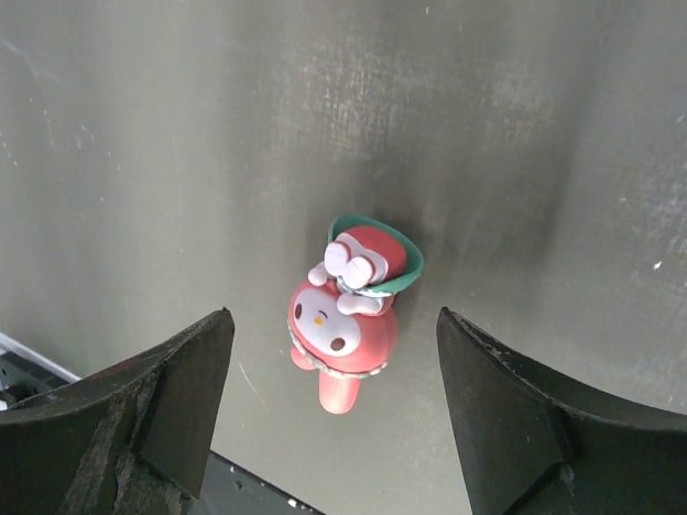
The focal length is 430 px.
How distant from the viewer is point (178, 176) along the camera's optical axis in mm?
209

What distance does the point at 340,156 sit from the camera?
168 mm

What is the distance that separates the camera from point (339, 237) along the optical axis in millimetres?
148

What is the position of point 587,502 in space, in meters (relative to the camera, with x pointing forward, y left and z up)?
(0.063, -0.036, -0.036)

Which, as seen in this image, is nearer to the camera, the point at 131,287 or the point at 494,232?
the point at 494,232

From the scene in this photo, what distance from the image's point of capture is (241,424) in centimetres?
25.1

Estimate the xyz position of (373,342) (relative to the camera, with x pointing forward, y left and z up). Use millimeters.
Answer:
(151, -11, -30)

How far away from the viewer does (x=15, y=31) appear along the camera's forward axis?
22.6 cm

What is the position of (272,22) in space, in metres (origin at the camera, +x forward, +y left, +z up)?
(0.162, 0.027, 0.089)

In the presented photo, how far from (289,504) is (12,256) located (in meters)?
0.255

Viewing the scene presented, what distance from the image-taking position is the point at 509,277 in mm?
155

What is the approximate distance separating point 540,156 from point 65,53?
22.8 centimetres

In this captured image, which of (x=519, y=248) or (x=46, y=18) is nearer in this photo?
(x=519, y=248)

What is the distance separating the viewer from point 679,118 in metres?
0.119

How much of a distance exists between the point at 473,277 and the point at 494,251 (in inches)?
0.51

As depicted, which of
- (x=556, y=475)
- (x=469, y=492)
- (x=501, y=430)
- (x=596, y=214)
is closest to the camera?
(x=556, y=475)

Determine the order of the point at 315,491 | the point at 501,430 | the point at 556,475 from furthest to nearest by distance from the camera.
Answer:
the point at 315,491 > the point at 501,430 > the point at 556,475

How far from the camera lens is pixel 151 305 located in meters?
0.252

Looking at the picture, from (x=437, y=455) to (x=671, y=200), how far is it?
13.9 centimetres

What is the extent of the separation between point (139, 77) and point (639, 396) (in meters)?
0.244

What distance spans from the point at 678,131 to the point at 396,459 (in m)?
0.174

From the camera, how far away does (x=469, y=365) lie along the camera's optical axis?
0.113m
